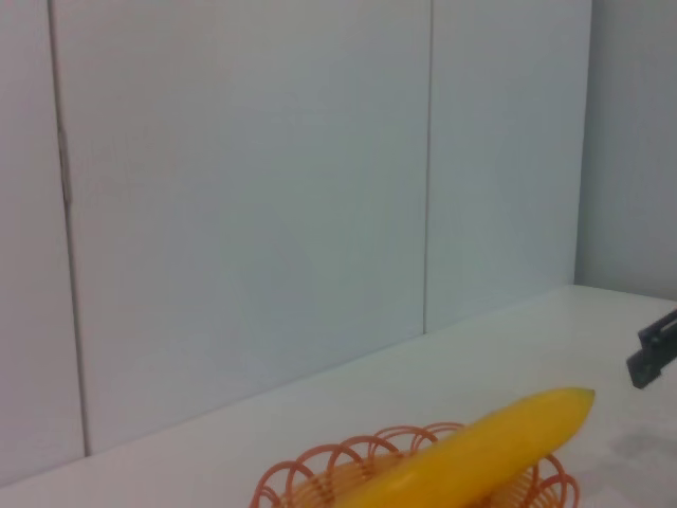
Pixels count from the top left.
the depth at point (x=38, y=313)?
Approximately 42.2 cm.
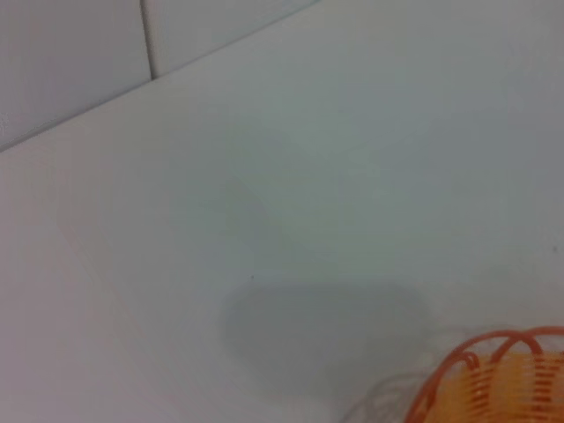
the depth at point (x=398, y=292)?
Approximately 29.0 cm.
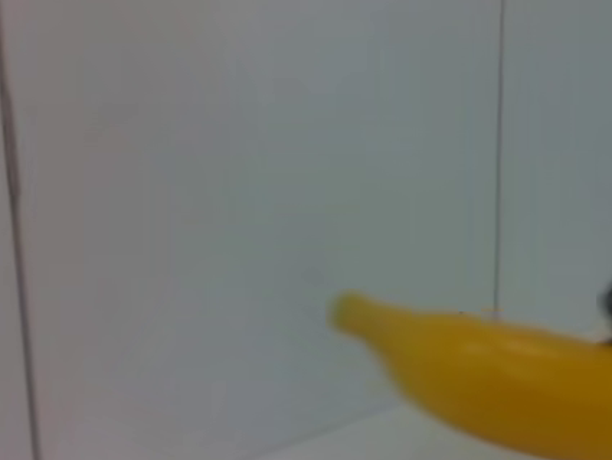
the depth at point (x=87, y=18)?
Approximately 44.9 cm.
